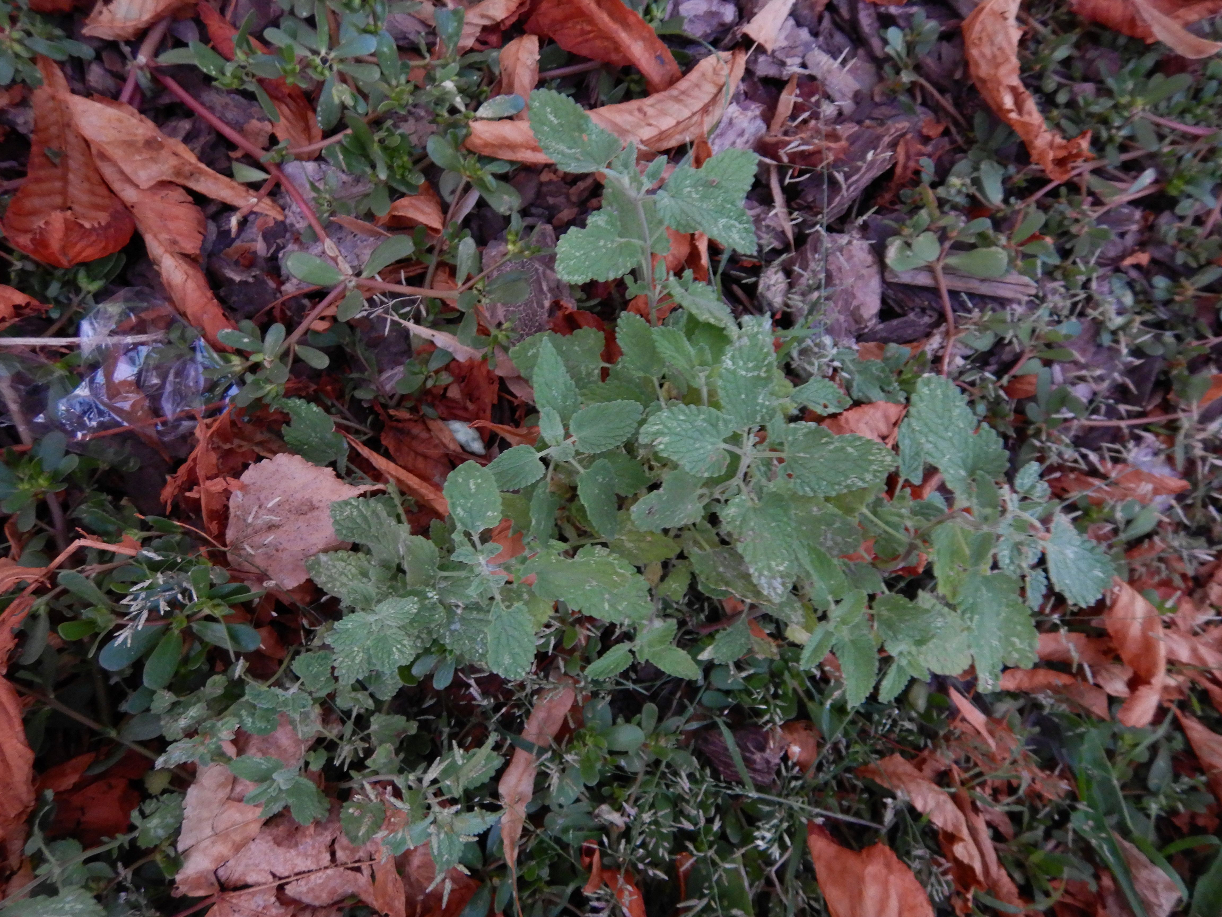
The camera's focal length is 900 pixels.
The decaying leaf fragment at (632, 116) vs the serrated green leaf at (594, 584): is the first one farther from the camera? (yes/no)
Yes.
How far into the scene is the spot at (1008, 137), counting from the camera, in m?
Approx. 0.46m.
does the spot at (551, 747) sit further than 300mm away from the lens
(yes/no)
Yes.
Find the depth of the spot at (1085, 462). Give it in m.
Approx. 0.48m.
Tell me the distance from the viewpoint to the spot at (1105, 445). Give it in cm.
Approx. 47cm.
